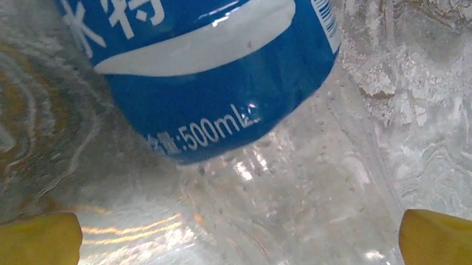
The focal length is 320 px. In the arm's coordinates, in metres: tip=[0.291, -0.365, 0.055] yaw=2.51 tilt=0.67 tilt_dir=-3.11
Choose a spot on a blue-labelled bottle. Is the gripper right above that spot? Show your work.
Blue-labelled bottle: pixel (197, 29)
Going straight down, the gripper lands at: (187, 195)
Offset right in the image ≈ -0.023 m (as if seen from straight overhead; perspective puts the point's pixel right of the landing spot)
Offset up in the image ≈ 0.052 m
Image right, in the arm's axes = (cos(yaw), sin(yaw)) = (cos(2.51), sin(2.51)) = (-0.807, 0.590)
Image up, in the arm's axes = (-sin(yaw), cos(yaw)) = (-0.590, -0.807)
Move = offset right · image right + offset up · image up = -0.023 · (-0.807, 0.590) + 0.052 · (-0.590, -0.807) = (-0.012, -0.056) m
Target = tip + move = (0.291, -0.365) + (-0.012, -0.056) = (0.279, -0.421) m
Length of the move = √((-0.012)² + (-0.056)²) = 0.057 m
Lined up (within 0.02 m)? 0.057 ≥ 0.02, so no
